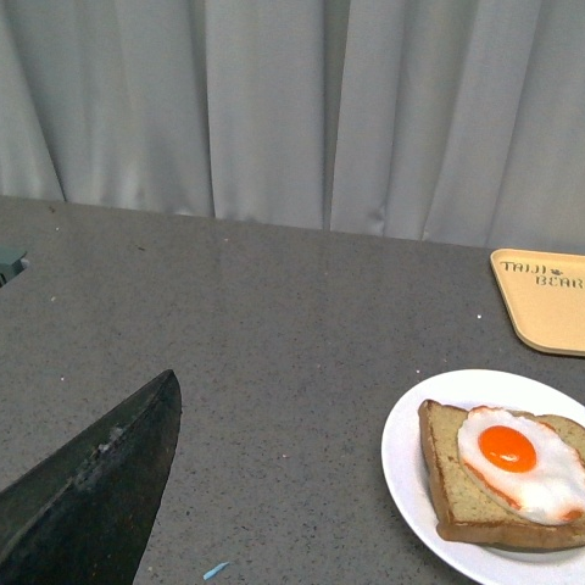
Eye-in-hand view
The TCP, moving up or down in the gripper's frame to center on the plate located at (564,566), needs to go 240 mm down.
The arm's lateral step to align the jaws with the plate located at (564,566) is 139 mm right.
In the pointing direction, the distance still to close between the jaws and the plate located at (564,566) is 106 mm.
